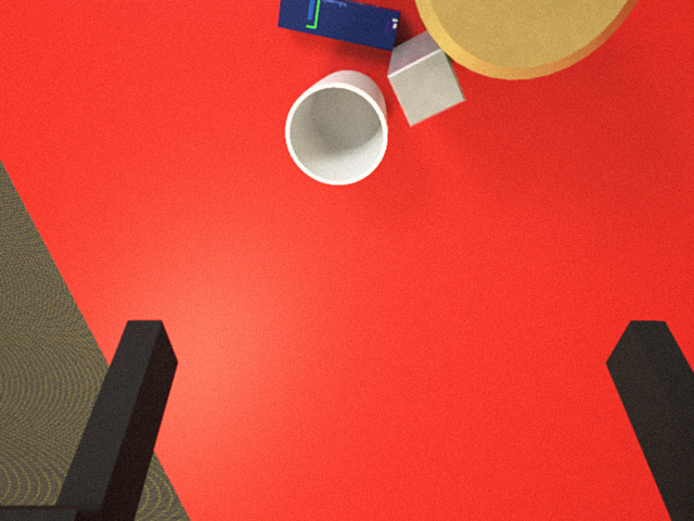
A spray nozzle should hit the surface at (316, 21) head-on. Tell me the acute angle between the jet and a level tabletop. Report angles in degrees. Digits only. 90
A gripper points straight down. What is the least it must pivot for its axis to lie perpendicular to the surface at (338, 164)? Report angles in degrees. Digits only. 87
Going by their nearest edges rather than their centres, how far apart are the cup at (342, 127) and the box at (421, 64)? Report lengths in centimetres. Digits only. 1.2
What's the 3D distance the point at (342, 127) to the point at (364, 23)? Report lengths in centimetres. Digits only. 5.5
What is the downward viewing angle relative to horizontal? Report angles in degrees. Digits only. 60
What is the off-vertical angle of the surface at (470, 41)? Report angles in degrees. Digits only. 90
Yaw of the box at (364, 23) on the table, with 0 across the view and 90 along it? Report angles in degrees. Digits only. 10
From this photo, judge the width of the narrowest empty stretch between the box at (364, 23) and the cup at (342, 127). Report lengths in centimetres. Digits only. 1.4
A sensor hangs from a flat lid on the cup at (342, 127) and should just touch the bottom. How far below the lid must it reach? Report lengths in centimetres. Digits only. 4.5
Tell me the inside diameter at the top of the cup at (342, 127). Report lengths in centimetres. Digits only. 4.4
